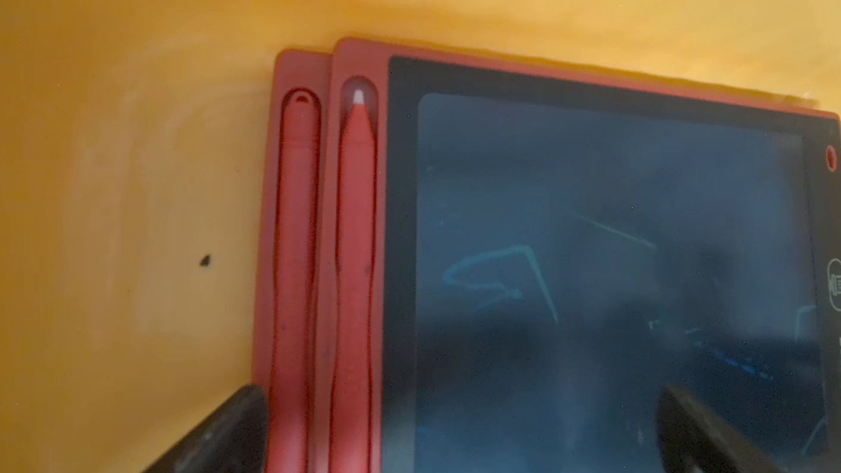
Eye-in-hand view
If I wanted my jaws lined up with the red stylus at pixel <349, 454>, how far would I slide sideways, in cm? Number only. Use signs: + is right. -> -2.9
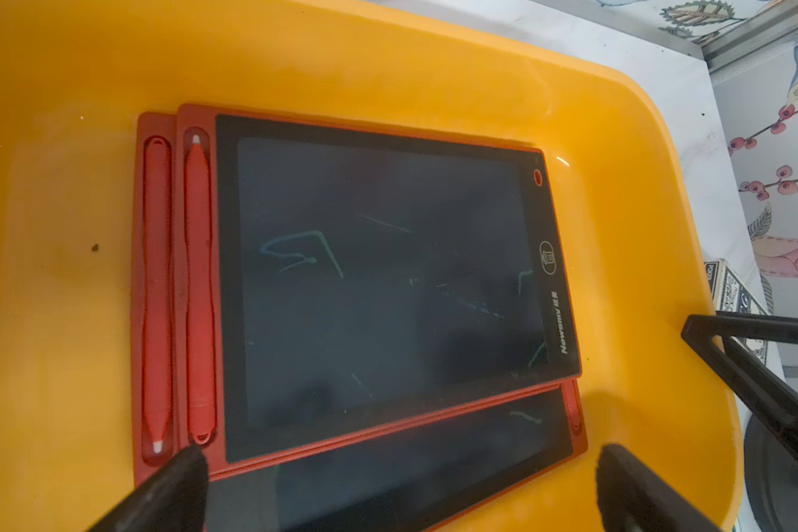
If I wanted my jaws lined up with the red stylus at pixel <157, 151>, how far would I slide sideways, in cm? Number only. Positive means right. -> -10.2
